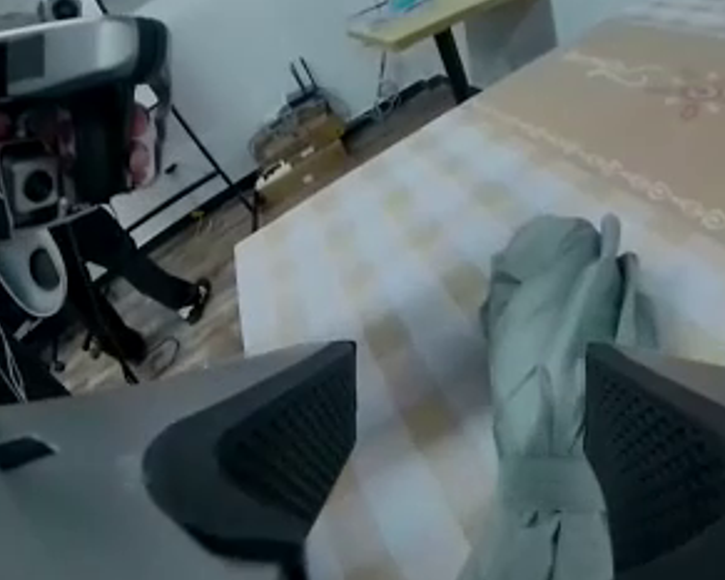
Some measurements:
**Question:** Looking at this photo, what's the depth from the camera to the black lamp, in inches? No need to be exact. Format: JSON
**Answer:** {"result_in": null}

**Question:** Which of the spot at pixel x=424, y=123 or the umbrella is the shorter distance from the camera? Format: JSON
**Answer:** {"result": "umbrella"}

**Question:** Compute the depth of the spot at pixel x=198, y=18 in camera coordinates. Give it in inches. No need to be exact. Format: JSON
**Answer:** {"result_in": 67}

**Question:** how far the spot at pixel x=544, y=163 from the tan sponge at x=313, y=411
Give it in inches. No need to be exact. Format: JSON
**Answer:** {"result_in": null}

